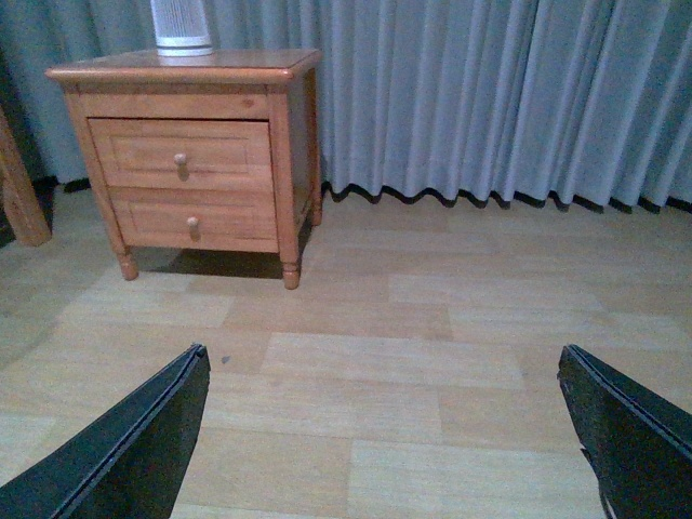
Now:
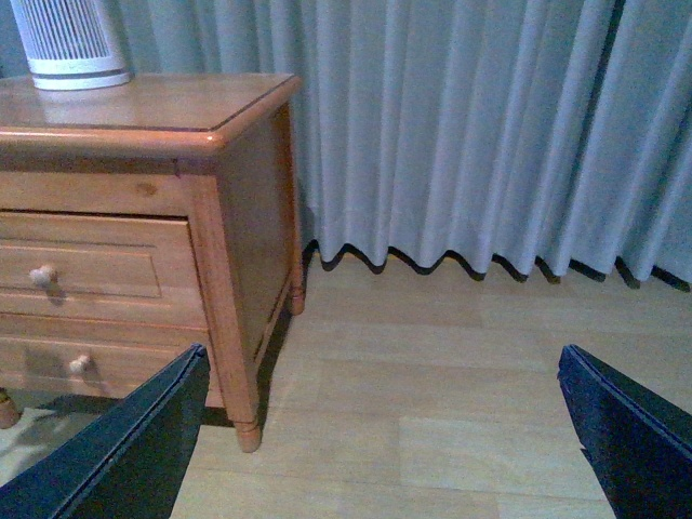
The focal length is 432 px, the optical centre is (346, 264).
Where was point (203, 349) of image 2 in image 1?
on the gripper
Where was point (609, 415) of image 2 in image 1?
on the gripper
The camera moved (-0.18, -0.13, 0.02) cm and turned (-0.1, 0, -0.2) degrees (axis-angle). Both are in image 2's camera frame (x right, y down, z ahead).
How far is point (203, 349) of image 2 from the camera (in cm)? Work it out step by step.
Match in image 1: it moves with the camera, so can't triangulate
Estimated depth ≈ 9.9 cm
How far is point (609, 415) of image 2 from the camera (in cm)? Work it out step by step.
Match in image 1: it moves with the camera, so can't triangulate
Estimated depth ≈ 8.4 cm
